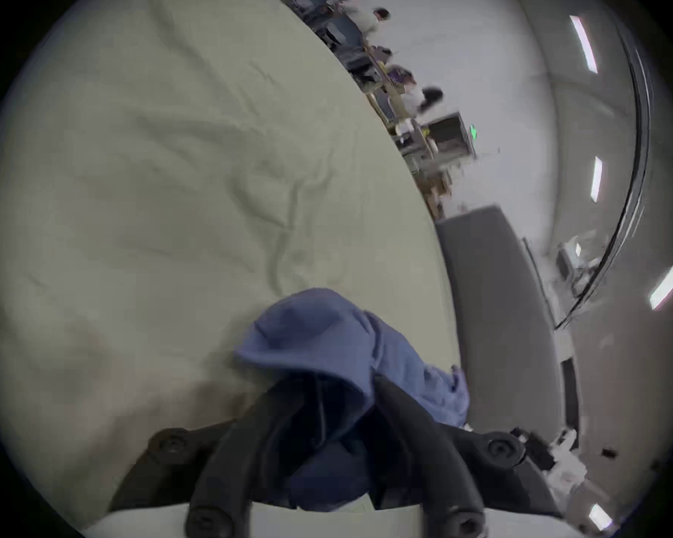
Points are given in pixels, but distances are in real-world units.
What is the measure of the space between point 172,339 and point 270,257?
0.080 metres

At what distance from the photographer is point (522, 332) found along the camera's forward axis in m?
0.694

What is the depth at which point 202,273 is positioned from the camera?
95 millimetres

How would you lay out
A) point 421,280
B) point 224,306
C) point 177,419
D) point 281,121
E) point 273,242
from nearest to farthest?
point 177,419 < point 224,306 < point 273,242 < point 281,121 < point 421,280

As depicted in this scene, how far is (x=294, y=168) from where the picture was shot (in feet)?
0.599

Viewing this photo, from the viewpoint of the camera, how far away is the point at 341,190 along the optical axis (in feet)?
0.828

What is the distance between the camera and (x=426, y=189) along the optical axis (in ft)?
17.121

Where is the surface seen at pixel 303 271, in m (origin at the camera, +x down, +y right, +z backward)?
(0.002, -0.025, -0.159)

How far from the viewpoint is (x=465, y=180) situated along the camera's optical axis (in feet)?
18.485

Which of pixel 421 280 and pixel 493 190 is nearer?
pixel 421 280

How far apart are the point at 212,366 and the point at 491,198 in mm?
8401

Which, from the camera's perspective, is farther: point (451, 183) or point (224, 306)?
point (451, 183)

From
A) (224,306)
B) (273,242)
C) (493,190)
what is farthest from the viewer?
(493,190)

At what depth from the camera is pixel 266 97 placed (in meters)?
0.171

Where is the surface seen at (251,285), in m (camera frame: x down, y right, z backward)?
(0.009, -0.050, -0.118)

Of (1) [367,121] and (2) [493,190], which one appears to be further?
(2) [493,190]

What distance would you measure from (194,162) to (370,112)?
856 mm

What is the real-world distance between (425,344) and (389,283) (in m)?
0.195

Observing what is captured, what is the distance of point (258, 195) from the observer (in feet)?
0.456

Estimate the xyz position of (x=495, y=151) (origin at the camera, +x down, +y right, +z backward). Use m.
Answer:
(-3.564, 4.719, -4.512)

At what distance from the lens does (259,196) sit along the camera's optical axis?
139 mm

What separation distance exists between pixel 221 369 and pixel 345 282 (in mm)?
139

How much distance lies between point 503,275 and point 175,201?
49.53 inches
